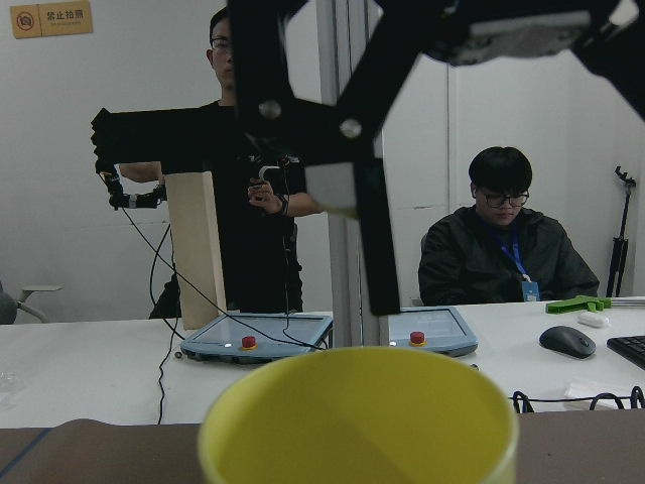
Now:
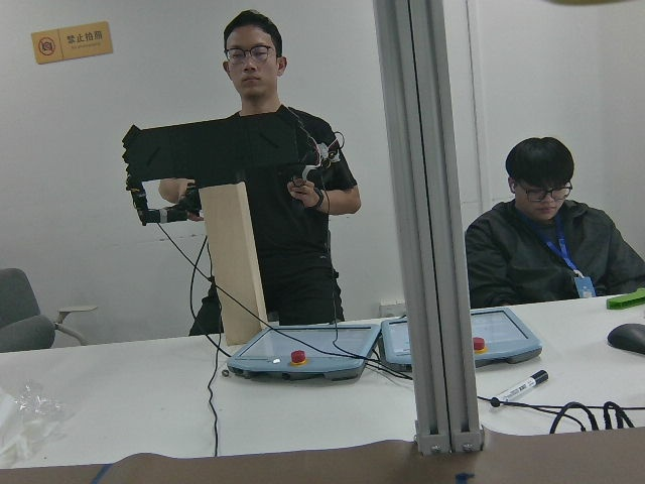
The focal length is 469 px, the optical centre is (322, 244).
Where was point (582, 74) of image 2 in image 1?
[550, 88]
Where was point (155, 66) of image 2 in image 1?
[135, 49]
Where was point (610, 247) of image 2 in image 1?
[559, 255]
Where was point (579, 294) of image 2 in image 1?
[524, 298]
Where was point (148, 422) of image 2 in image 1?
[97, 397]
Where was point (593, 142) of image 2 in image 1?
[557, 155]
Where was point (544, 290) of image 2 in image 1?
[493, 293]
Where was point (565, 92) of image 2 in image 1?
[534, 105]
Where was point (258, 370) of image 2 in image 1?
[209, 353]
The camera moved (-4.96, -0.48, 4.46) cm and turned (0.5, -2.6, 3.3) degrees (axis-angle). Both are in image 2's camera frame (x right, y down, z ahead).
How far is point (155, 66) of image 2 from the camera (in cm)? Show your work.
In image 1: (135, 49)
Lens distortion: small
Corrected for the turn = (135, 49) rotated by (-0.5, 2.6, -3.3) degrees = (149, 67)
Parallax in x = 149 - 155 = -6 px, too small to triangulate
Depth ≈ 231.8 cm
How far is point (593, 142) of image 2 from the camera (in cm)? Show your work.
In image 1: (557, 155)
Lens distortion: small
Corrected for the turn = (557, 155) rotated by (-0.5, 2.6, -3.3) degrees = (578, 143)
Parallax in x = 578 - 593 = -15 px
Pixels from centre = 578 - 322 = 256 px
Depth = (focal length · move right - pixels from centre · move ahead) / parallax = (469 · (-4.96) - 256 · 4.46) / (-15) = (-2326.24 - 1141.76) / (-15) = -3468 / (-15) = 231.2 cm
